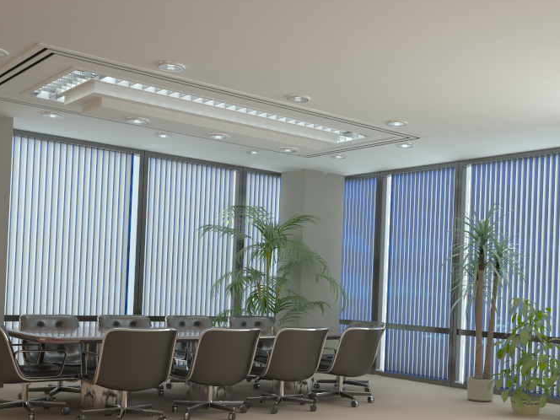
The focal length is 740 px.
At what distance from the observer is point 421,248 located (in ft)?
34.4

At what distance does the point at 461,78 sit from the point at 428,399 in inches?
157

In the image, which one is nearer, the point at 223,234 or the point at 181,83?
the point at 181,83

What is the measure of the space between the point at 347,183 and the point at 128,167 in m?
3.52

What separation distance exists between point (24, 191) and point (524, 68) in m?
6.34

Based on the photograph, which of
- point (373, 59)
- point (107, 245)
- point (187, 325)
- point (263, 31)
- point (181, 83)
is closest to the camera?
point (263, 31)

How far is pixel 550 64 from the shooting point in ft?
18.8

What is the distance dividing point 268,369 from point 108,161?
4.33 m

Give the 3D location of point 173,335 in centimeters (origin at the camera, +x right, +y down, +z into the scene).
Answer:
(-93, 109, 648)

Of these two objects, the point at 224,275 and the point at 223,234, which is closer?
the point at 223,234

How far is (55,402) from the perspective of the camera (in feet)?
22.3

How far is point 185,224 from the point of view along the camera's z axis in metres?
10.8

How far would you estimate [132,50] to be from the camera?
6.02m

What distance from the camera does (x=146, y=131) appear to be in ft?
29.9

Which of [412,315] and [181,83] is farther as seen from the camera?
[412,315]

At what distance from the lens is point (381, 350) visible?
35.8ft

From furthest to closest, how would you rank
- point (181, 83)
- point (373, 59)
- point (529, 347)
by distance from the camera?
point (529, 347), point (181, 83), point (373, 59)

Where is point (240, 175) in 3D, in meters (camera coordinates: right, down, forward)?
(-0.58, -0.50, 11.35)

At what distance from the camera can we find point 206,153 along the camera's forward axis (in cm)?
1046

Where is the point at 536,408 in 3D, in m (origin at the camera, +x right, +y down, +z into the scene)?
(2.68, 2.07, 7.46)

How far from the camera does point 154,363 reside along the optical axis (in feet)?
20.9

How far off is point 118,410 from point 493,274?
5.22 m

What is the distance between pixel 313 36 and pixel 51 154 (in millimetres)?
5379
